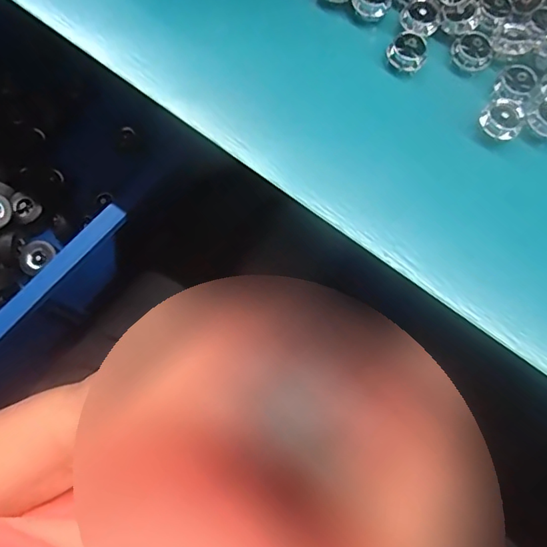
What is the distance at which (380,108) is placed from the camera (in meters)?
0.331

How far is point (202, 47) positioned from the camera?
339 mm

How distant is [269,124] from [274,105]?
1.6cm

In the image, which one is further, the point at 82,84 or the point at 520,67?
the point at 82,84

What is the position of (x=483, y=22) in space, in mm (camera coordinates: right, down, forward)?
(138, -164, 336)

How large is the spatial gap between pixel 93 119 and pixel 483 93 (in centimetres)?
40.5

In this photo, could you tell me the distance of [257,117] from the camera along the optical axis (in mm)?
324

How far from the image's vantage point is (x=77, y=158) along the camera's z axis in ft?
1.804

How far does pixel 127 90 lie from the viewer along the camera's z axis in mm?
551

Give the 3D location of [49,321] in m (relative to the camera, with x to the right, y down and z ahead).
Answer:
(-0.190, 0.041, 0.436)

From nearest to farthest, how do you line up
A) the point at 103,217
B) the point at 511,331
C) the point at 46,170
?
the point at 511,331
the point at 103,217
the point at 46,170

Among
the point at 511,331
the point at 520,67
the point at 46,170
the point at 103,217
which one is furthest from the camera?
the point at 46,170

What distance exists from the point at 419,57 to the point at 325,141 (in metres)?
0.078

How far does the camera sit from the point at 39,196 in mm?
532

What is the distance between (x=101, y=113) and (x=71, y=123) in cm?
3.4

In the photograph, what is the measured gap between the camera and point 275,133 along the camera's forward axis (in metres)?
0.323

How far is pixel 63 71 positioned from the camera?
21.80 inches

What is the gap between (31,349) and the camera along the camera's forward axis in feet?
1.428

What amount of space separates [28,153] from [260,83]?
33.2 centimetres

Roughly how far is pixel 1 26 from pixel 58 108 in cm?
9.2

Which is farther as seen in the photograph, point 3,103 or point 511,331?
point 3,103

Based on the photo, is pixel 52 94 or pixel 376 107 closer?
pixel 376 107

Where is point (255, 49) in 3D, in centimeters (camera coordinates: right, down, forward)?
(-1.2, -14.9, 34.1)
